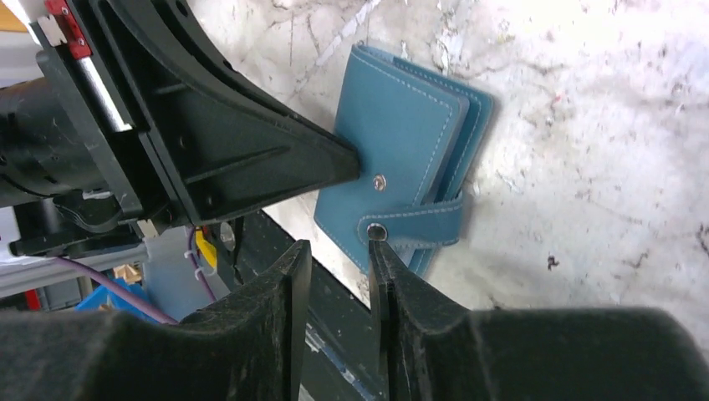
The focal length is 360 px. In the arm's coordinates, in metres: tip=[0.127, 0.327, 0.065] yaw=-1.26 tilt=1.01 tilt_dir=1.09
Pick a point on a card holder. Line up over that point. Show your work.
Card holder: pixel (412, 119)
Spot straight below the gripper: (387, 233)
Offset right in the image ≈ 0.008 m
Offset up in the image ≈ 0.052 m
Image right, in the arm's axes = (cos(yaw), sin(yaw)) = (cos(-1.26), sin(-1.26)) = (0.306, -0.952)
Image up, in the arm's axes = (-sin(yaw), cos(yaw)) = (0.952, 0.306)
Move = offset right * image right + offset up * image up = 0.008 * (0.306, -0.952) + 0.052 * (0.952, 0.306) = (0.052, 0.008) m
Target = tip + move = (0.127, 0.327) + (0.052, 0.008) = (0.179, 0.335) m
Length of the move = sqrt(0.052^2 + 0.008^2) = 0.053 m
Lined up to begin with (within 0.02 m)? 0.053 >= 0.02, so no
